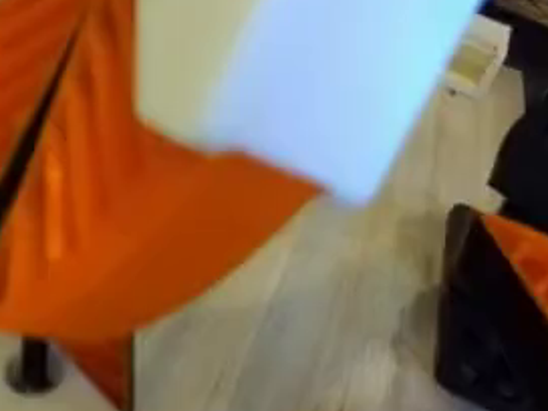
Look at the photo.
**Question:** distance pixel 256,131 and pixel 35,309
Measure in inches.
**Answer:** 1.9in.

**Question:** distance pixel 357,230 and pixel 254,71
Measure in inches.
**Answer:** 17.5in.

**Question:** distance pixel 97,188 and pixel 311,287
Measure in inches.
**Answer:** 14.1in.

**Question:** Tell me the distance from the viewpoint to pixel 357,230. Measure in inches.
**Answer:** 21.0in.

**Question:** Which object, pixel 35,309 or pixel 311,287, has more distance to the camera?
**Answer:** Pixel 311,287.

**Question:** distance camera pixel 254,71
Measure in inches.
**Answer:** 3.6in.

